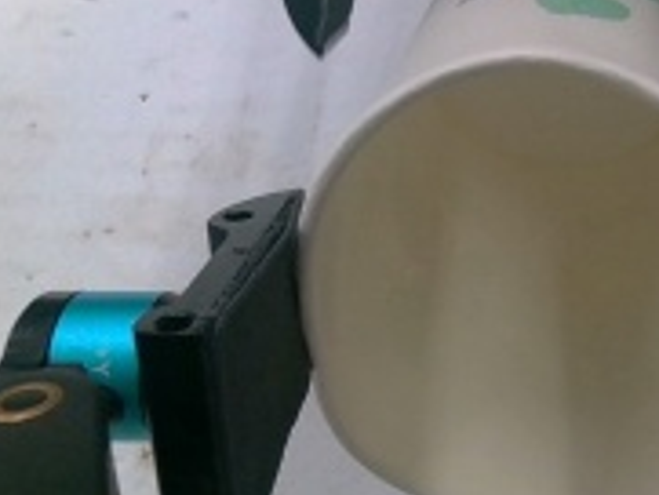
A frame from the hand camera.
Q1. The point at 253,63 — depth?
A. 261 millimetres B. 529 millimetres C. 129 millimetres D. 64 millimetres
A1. A. 261 millimetres

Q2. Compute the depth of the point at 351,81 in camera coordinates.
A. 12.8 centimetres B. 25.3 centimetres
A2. B. 25.3 centimetres

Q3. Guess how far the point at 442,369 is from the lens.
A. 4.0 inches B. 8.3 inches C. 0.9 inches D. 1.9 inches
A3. A. 4.0 inches

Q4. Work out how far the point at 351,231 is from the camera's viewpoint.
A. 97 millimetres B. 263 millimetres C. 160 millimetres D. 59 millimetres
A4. A. 97 millimetres

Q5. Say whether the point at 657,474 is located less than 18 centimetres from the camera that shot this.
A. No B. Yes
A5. B. Yes

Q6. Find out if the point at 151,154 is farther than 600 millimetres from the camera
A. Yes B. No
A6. B. No

